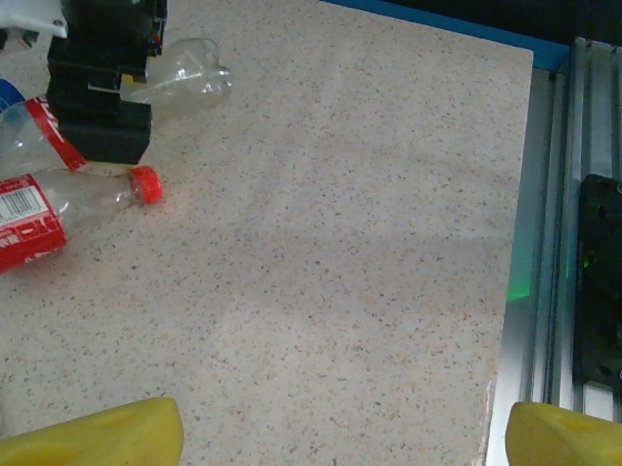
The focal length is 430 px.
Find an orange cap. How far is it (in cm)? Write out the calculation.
Position in the image: (144, 174)
Edge pixels: (141, 166), (155, 202)
Apparent size = √((155 − 141)² + (202 − 166)²) = 39 px
Actual size ≈ 3.1 cm
Depth = focal length × actual size ÷ apparent size = 430 × 3.1 ÷ 39 = 34.2 cm
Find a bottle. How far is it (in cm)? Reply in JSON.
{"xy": [31, 213], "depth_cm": 29.2}
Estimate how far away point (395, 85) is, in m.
0.451
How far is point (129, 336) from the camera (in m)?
0.313
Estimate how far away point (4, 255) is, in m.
0.286
